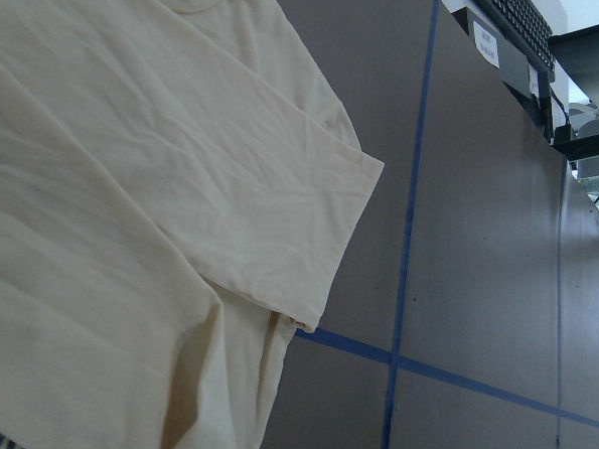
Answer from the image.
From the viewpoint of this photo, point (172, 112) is 26.3 centimeters away.
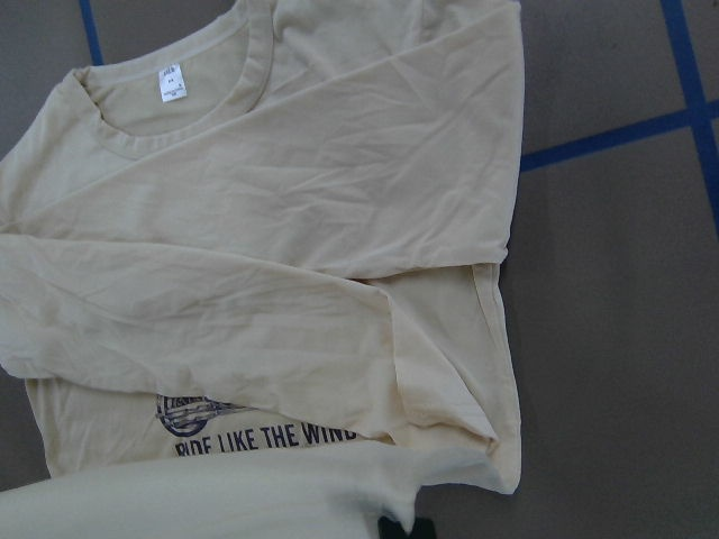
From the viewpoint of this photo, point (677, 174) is 30.2 centimeters away.
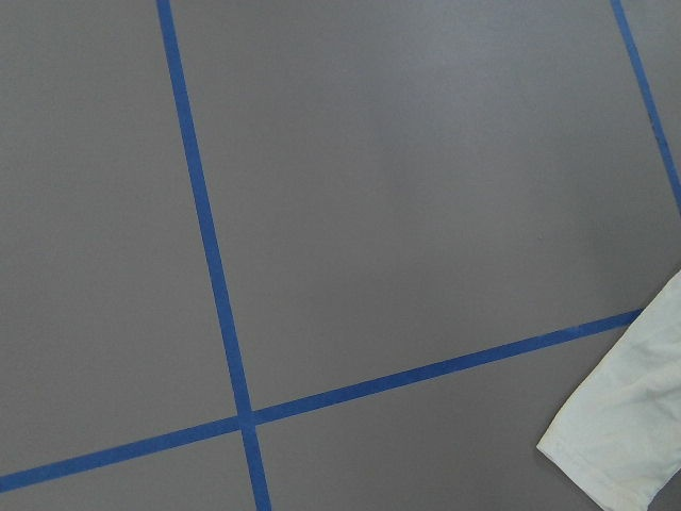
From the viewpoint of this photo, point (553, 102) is 42.5 centimeters away.
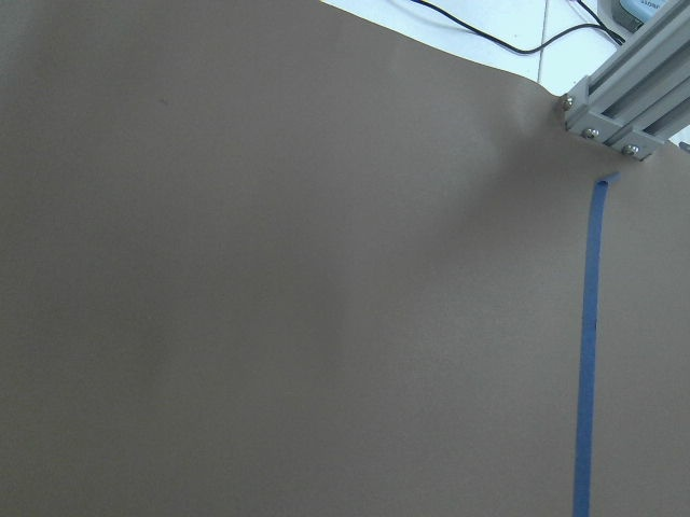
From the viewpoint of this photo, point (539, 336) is 29.1 centimeters away.
